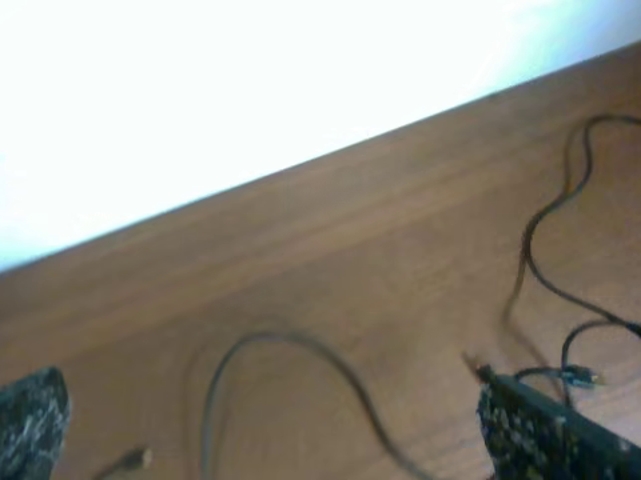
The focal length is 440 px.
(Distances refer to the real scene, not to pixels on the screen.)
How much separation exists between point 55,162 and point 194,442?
13.04 inches

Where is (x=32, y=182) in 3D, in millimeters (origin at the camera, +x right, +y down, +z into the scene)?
(-316, -64, 450)

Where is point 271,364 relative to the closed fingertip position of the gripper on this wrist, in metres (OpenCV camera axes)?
(-0.045, 0.103, 0.380)

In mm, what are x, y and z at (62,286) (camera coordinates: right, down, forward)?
(-326, 58, 520)

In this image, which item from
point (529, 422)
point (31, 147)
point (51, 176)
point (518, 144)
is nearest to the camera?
point (529, 422)

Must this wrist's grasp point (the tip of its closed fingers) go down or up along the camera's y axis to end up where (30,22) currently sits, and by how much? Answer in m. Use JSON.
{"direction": "up", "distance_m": 0.211}

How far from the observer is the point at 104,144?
0.45 meters

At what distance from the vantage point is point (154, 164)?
0.51 meters

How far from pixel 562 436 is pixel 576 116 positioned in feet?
2.30

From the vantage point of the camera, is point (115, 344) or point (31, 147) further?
point (115, 344)

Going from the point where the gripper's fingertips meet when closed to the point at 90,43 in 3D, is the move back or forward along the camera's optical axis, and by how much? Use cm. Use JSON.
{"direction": "forward", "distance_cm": 26.9}

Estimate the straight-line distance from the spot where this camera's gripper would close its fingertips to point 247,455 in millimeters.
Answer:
385

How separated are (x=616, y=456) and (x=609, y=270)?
1.805 ft

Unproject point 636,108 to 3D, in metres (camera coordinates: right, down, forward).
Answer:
(0.455, -0.190, 0.662)

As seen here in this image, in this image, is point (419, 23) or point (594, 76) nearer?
point (419, 23)

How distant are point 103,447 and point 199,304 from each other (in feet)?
0.59

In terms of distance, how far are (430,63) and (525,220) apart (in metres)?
0.24

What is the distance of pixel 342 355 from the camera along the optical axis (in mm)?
480

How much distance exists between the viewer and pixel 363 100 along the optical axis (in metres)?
0.58

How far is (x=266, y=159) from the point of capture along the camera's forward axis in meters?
0.59

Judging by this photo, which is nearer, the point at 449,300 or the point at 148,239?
the point at 449,300

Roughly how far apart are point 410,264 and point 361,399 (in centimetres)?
17.1

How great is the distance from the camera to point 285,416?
44.7 centimetres

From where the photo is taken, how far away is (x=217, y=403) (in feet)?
1.49

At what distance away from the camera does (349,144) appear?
0.63 metres

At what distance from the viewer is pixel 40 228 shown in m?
0.51

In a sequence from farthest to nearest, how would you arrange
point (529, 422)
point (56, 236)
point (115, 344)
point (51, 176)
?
point (56, 236) > point (115, 344) > point (51, 176) > point (529, 422)
